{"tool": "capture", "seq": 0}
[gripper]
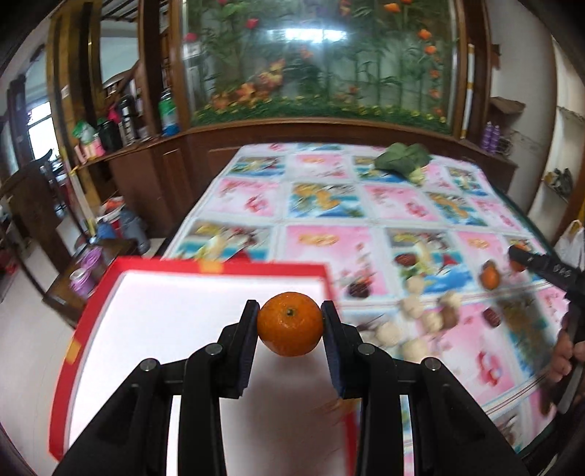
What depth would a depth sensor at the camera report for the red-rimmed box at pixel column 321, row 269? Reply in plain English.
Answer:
It's roughly 225 mm from the lens.
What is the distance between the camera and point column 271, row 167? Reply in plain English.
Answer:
It's about 477 mm away.
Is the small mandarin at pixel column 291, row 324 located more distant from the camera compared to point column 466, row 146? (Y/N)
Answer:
N
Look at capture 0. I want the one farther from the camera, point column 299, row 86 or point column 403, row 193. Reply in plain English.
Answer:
The farther one is point column 299, row 86.
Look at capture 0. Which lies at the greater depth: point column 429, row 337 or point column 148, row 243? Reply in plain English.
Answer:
That would be point column 148, row 243.
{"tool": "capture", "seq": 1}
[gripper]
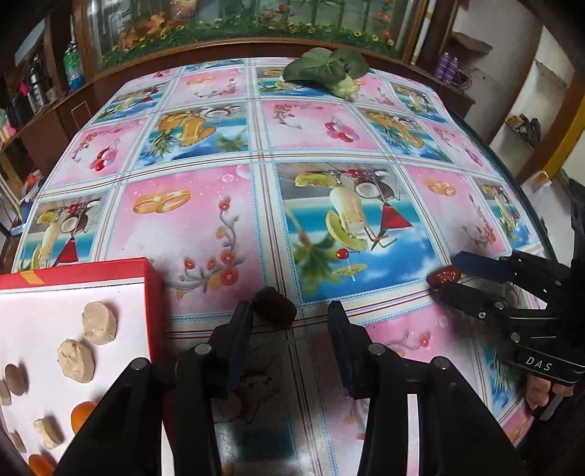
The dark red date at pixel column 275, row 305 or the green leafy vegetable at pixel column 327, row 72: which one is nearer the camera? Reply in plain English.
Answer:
The dark red date sits closer.
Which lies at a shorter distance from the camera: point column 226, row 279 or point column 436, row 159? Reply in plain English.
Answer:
It's point column 226, row 279.
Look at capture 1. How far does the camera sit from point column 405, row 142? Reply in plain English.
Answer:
241 mm.
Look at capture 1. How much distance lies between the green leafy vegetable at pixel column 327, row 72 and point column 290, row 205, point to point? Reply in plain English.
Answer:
253 mm
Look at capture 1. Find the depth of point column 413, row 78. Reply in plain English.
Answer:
Around 864 mm.
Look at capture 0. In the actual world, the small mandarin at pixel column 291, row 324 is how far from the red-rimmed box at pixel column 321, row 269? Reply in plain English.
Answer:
136 mm or so.
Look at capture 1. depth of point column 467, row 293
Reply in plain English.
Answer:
That's 109 mm.
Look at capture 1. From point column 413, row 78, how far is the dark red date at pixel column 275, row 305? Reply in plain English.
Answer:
Roughly 1428 mm.
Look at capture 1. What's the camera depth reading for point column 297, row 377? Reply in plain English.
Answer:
Close to 106 mm.
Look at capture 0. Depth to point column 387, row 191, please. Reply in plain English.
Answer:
398 mm.
